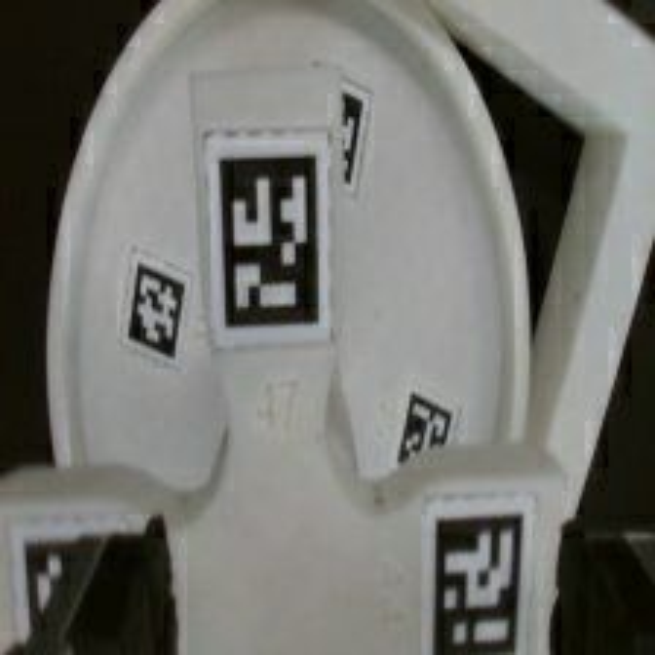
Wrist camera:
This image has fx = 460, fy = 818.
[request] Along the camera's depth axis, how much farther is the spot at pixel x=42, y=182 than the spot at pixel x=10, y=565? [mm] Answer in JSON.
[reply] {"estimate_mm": 98}
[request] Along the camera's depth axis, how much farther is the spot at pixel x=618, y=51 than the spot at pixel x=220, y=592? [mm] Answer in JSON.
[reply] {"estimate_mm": 72}
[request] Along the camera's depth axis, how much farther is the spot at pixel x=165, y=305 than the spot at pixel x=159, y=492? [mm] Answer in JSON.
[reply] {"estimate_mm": 108}
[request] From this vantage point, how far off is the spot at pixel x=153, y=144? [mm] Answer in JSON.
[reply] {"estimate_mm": 196}
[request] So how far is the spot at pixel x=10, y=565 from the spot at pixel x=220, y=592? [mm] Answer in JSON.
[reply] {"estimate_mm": 46}
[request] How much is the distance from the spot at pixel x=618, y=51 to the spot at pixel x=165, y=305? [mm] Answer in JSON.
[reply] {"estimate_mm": 193}
